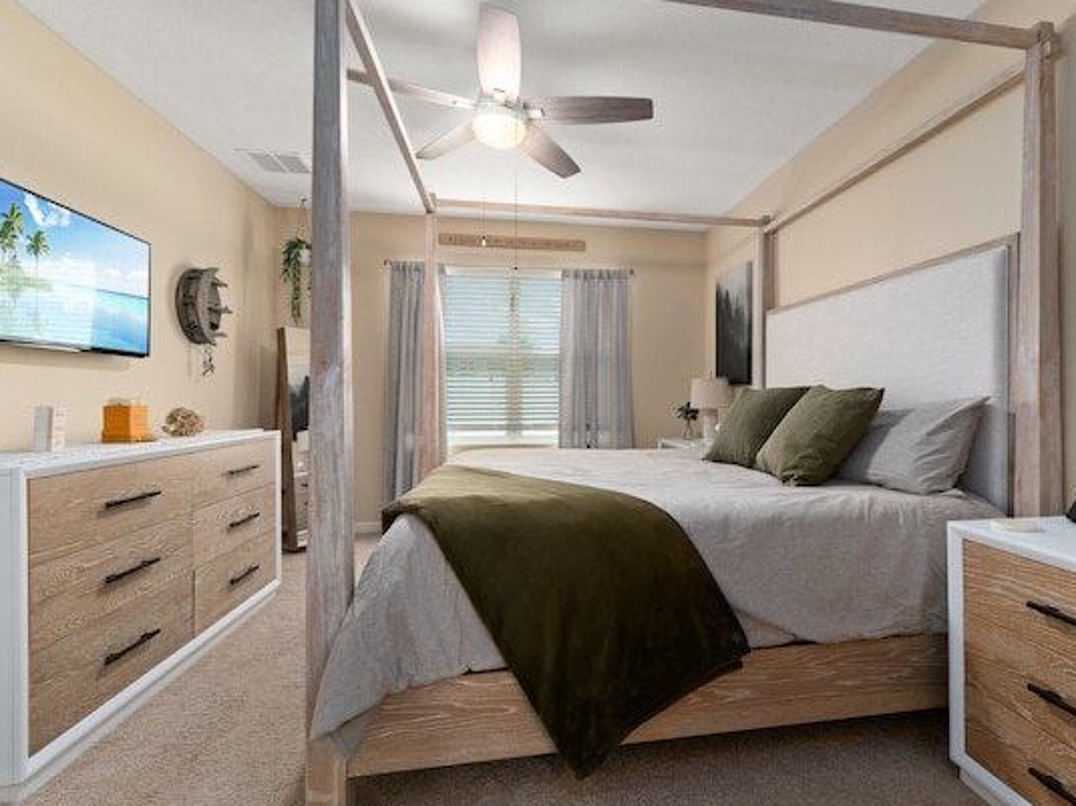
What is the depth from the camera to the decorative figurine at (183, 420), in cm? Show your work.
Opposite edges: (162, 425), (205, 425)
True size across the line of sight ≈ 20.9 cm
Apparent size = 205 − 162 = 43 px
Focal length ≈ 570 px
Distance = focal length × true size / apparent size = 570 × 20.9 / 43 = 277.0 cm
